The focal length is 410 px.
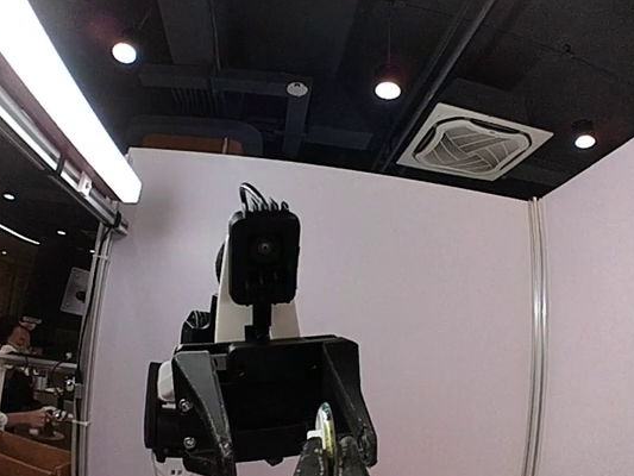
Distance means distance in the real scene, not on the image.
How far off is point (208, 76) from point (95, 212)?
7.284 feet

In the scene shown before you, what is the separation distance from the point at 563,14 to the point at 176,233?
7.951 feet

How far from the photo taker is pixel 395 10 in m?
2.173

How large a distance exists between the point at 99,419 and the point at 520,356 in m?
0.964

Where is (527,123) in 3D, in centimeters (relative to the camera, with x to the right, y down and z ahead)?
(148.5, -81.9, 253.5)

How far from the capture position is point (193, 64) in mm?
2504

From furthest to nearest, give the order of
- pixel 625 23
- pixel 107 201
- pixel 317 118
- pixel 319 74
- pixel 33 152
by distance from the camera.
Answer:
pixel 317 118 > pixel 319 74 > pixel 625 23 > pixel 107 201 > pixel 33 152

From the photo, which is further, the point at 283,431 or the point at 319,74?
the point at 319,74

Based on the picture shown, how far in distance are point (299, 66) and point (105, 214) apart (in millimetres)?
2350

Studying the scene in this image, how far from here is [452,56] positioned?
2.192 meters

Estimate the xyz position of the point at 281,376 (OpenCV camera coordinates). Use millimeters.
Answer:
(-20, 76, 215)

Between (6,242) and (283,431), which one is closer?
(283,431)

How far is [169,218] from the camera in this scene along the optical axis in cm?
84.7

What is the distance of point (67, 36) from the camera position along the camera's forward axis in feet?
7.568

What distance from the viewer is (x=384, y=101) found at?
3.014 meters

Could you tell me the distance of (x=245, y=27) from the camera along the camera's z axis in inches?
94.50

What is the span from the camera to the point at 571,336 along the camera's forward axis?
76.7 centimetres

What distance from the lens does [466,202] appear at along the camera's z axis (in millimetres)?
955

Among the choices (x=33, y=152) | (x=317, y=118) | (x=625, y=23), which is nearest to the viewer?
(x=33, y=152)

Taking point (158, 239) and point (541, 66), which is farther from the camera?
point (541, 66)

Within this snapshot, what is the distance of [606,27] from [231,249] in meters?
2.790

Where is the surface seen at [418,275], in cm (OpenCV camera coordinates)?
(22.6, 8.4, 88.9)

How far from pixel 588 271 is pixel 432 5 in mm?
1995
